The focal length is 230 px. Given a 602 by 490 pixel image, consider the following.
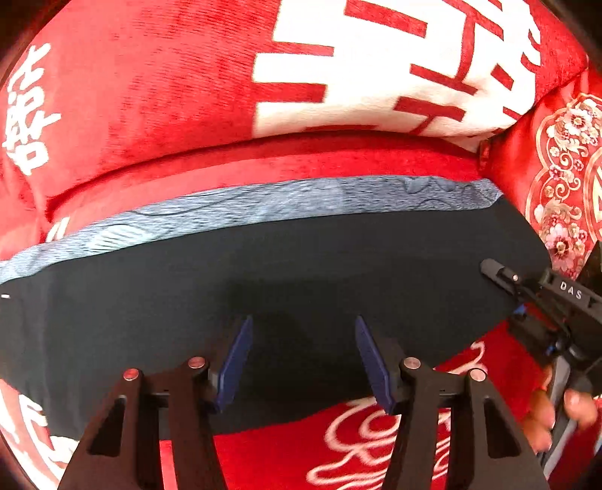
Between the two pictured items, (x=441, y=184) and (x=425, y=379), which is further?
(x=441, y=184)

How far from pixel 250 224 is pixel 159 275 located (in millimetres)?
77

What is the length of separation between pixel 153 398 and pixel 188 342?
7.0cm

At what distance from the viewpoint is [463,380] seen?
6.1 cm

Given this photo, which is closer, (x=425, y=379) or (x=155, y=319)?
(x=425, y=379)

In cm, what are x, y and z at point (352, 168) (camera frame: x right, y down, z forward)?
(4.0, -6.8, 17.3)

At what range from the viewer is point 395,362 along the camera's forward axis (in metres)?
0.07

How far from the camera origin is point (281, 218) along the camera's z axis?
168 millimetres

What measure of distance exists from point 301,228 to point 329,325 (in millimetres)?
71

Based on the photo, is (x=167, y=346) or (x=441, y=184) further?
(x=441, y=184)

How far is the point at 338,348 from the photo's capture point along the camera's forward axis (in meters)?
0.13

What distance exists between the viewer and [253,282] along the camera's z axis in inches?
5.82

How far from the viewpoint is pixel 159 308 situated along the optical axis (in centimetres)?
13.3

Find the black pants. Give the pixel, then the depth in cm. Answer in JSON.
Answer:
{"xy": [301, 279], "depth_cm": 15.1}

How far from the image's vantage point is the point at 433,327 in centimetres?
13.6

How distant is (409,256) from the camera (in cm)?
16.3

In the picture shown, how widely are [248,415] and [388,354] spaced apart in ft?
0.28

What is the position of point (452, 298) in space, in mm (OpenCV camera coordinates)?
(113, 33, 147)

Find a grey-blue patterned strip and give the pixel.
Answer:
[241,211]
